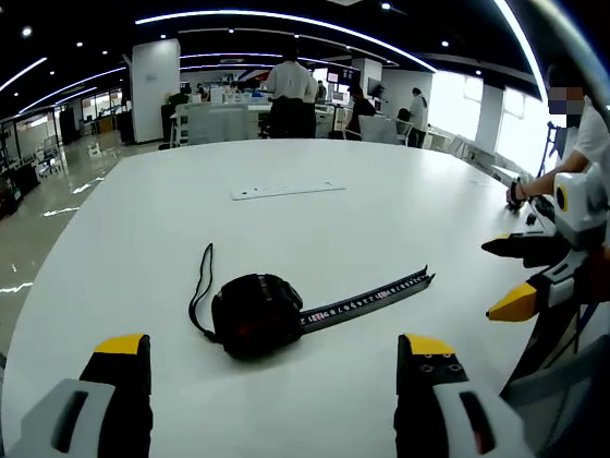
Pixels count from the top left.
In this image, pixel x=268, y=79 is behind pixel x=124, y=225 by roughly 182.3 cm.
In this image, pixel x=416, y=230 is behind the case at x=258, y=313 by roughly 29.4 cm.
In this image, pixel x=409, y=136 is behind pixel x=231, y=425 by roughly 370.1 cm.
